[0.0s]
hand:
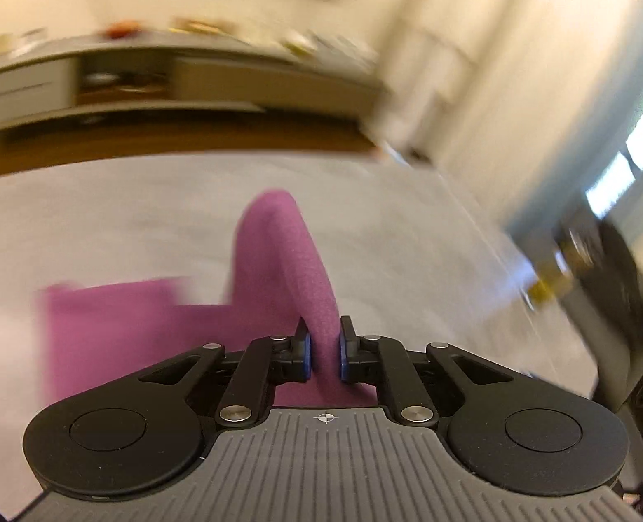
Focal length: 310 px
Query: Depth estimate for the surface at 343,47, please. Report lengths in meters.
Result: 1.55 m.
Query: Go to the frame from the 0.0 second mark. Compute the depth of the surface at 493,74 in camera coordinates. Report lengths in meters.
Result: 1.47 m.
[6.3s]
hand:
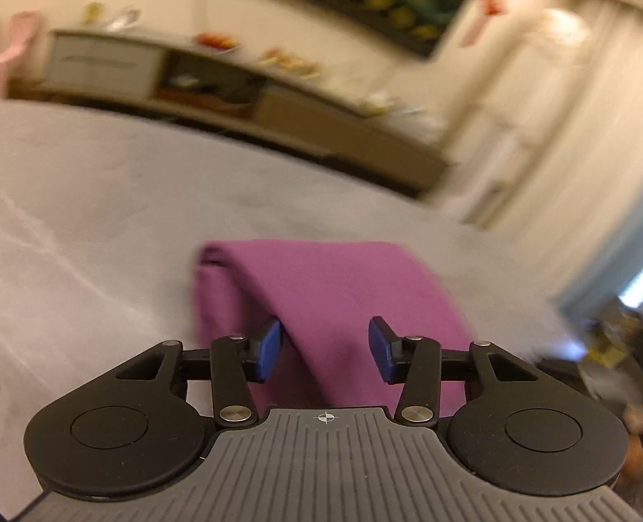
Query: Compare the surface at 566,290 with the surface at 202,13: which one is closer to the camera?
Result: The surface at 202,13.
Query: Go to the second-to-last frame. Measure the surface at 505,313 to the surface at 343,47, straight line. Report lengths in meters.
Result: 1.77 m.
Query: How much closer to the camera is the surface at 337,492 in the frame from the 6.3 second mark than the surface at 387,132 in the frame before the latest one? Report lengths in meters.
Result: 1.82 m.
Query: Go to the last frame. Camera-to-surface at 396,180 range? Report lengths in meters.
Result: 1.72 m.
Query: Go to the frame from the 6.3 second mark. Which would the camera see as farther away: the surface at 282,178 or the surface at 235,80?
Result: The surface at 235,80.
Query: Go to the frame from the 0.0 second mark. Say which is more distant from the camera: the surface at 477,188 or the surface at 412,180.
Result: The surface at 477,188.
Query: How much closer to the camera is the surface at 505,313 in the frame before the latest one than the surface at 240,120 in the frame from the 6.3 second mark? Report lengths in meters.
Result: 0.79 m.
